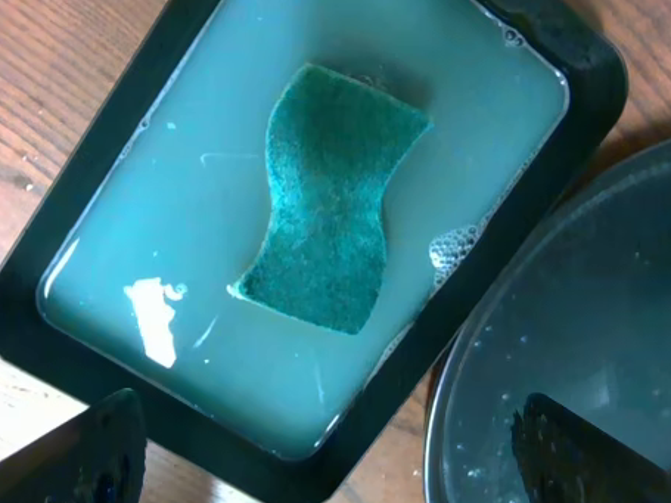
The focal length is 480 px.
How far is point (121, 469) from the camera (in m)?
0.09
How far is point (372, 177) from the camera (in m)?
0.21
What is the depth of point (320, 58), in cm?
23.1
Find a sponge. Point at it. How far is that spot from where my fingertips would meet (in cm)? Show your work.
Where the fingertips would meet: at (323, 418), depth ≈ 9.5 cm
Sponge: at (328, 204), depth ≈ 21.3 cm
Forward = object depth - fingertip depth = 21.3 - 9.5 = 11.8 cm
Right of the fingertips ≈ 0.1 cm
Down from the fingertips ≈ -5.3 cm
Distance = √(forward² + right² + down²) = √(11.8² + 0.1² + (-5.3)²) = 12.9 cm
